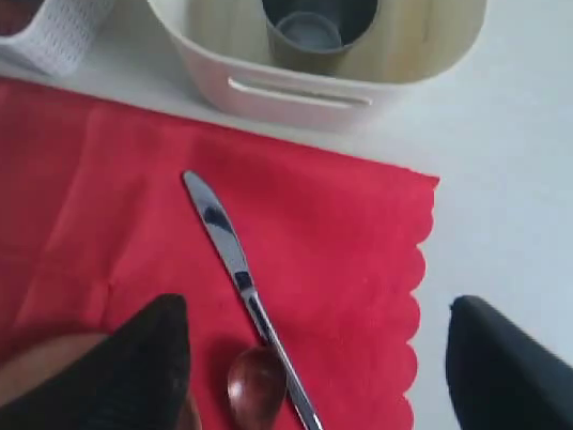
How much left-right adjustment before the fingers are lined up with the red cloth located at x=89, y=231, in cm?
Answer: For the red cloth located at x=89, y=231: 15.5 cm left.
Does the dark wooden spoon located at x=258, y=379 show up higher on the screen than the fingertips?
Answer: No.
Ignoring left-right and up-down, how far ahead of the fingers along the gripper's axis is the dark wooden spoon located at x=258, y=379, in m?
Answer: 0.187 m.
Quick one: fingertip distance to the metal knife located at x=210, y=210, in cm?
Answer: roughly 26.6 cm
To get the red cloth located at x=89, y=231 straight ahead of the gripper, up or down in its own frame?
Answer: To aim directly at the red cloth located at x=89, y=231, the end effector must shift, in its own frame, down.
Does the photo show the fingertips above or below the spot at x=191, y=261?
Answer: The fingertips appear below the spot at x=191, y=261 in the photo.
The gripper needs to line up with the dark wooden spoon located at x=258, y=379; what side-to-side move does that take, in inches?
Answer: Probably 1.5 in left.
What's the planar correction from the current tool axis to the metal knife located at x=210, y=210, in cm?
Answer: The in-plane displacement from the gripper axis to the metal knife located at x=210, y=210 amounts to 7.4 cm left and 7.3 cm down.
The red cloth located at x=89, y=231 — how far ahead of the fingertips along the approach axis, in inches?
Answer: Close to 9.1 in.
